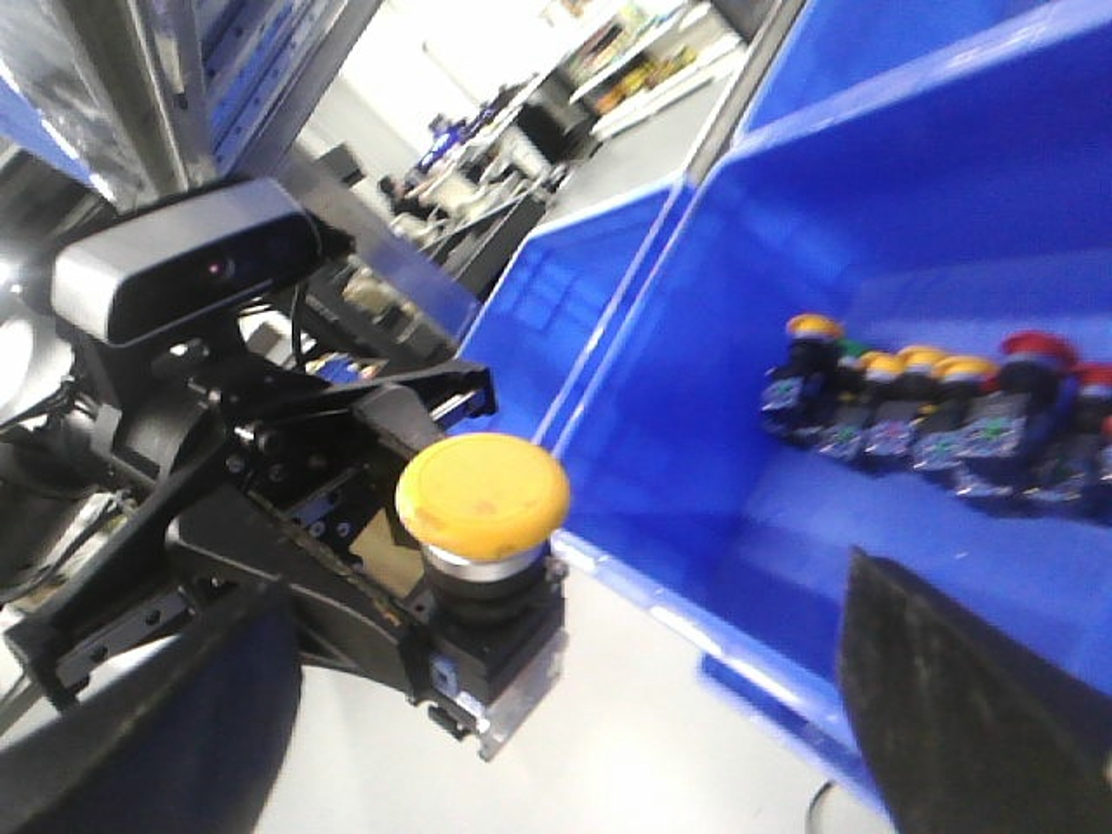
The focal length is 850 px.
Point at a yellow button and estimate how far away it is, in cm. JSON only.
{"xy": [480, 496], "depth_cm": 18.5}
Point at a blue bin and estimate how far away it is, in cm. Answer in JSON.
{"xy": [928, 207], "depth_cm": 55.7}
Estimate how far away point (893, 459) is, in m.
0.543
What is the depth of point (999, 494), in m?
0.448
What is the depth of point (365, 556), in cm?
28.7
